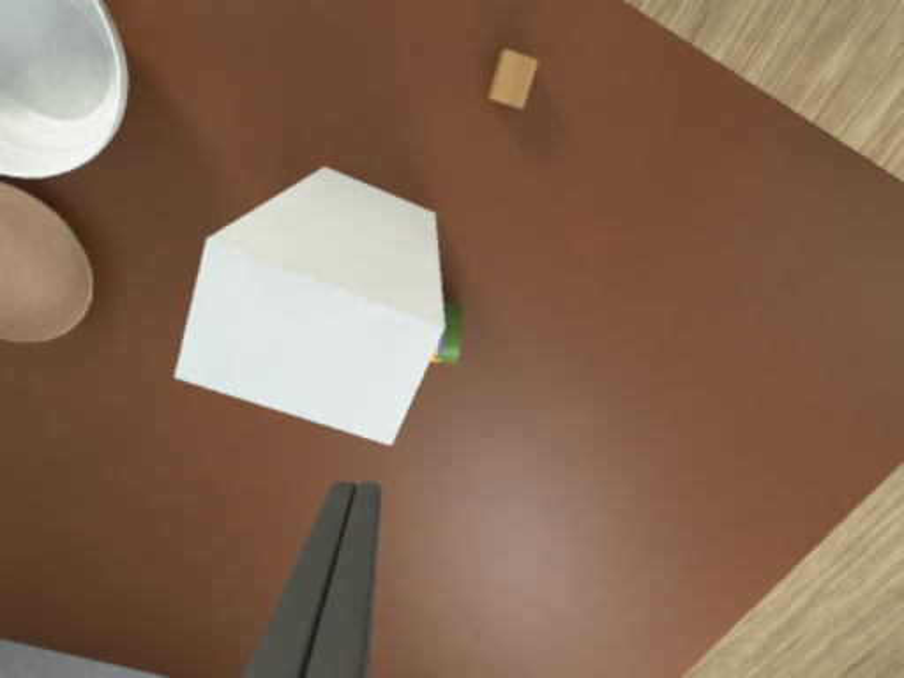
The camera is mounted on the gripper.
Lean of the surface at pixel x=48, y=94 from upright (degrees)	90
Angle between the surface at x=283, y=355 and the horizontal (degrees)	0
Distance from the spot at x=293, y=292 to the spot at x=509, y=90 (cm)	27.3
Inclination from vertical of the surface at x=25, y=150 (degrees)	33
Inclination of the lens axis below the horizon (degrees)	65
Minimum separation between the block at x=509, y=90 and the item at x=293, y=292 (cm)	10.3
